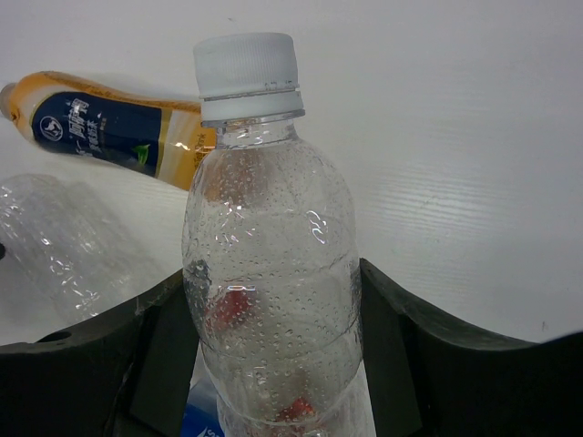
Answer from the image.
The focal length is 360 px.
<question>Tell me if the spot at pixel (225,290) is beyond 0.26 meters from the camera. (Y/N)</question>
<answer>N.</answer>
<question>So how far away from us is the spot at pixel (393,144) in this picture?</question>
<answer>Approx. 0.271 meters.</answer>
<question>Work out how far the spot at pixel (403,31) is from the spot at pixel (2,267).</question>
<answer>Approx. 0.398 meters.</answer>
